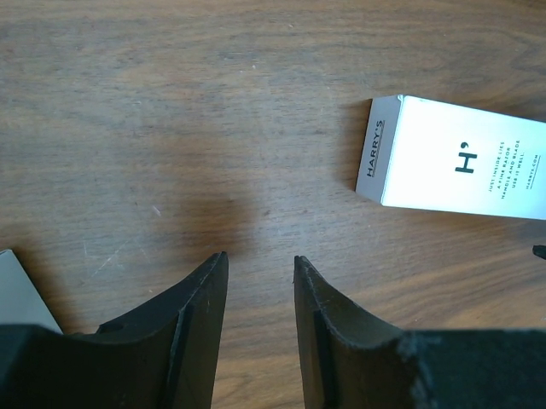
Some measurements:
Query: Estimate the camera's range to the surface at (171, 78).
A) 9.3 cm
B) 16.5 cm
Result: B
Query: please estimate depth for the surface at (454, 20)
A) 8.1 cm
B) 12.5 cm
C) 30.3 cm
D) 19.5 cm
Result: D
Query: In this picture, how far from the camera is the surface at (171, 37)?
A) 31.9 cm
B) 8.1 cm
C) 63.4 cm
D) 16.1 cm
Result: D
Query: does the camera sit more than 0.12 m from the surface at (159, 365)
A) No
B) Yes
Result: A
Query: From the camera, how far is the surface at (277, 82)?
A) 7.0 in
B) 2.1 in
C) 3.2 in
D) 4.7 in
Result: A
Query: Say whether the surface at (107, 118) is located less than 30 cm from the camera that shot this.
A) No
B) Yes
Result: B
